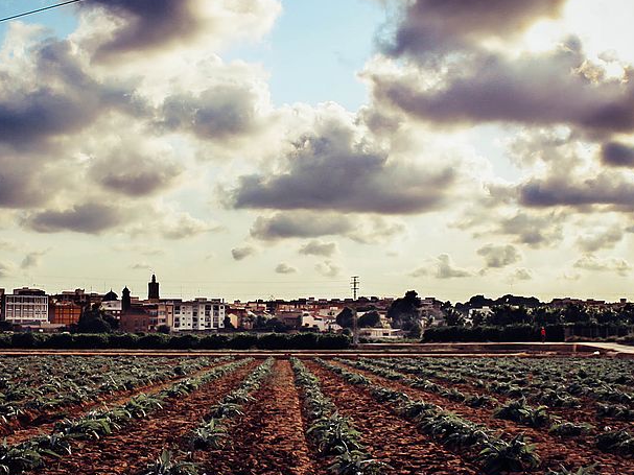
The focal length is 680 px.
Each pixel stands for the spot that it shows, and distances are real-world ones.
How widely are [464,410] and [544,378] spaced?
15.8 metres

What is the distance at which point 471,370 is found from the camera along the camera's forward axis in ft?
145

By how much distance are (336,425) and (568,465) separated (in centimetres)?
535

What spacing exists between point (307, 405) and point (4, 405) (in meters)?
10.3

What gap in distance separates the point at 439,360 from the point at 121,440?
43.9 m

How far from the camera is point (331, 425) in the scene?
56.3ft

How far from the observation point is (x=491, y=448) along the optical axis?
47.9 ft

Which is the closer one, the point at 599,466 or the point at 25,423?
the point at 599,466

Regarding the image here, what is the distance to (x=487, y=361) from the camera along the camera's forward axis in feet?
186

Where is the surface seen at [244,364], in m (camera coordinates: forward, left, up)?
(52.35, 5.63, -9.95)

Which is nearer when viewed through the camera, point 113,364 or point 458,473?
point 458,473

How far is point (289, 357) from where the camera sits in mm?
66184

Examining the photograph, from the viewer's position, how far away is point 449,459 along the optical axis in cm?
1504

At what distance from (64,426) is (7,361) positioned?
137 feet

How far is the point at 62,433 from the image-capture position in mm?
15964

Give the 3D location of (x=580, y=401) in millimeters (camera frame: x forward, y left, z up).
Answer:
(26674, -10076, -6317)

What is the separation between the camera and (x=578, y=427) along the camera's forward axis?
1887 centimetres

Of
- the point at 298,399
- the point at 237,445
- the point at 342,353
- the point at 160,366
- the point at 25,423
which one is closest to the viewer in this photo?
the point at 237,445

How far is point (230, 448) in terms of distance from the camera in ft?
52.0

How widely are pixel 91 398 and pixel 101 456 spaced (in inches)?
539

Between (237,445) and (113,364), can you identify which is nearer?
(237,445)

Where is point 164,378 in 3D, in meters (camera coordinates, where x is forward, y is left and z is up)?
(39.98, 9.15, -8.47)

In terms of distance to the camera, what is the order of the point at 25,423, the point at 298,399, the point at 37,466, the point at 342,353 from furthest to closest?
the point at 342,353
the point at 298,399
the point at 25,423
the point at 37,466
